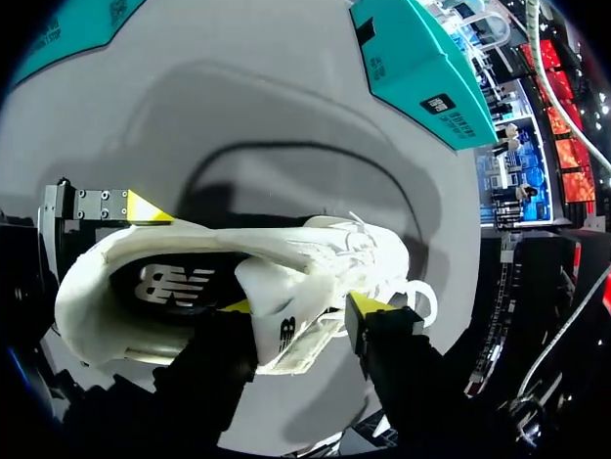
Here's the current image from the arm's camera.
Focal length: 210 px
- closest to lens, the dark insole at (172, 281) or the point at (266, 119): The dark insole at (172, 281)
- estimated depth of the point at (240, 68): 170 mm
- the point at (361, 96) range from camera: 255 mm
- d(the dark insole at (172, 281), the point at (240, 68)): 219 mm
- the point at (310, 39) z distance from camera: 212 mm
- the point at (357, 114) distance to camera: 250 mm
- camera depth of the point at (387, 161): 277 mm
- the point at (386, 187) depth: 275 mm
